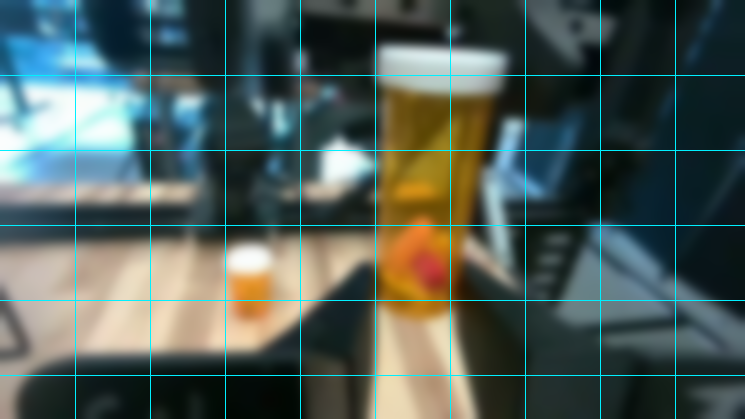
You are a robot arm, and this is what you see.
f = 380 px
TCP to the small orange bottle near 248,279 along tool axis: 23 cm
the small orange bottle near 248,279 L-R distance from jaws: left by 14 cm
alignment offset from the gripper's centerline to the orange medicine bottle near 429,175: right by 0 cm, up by 4 cm
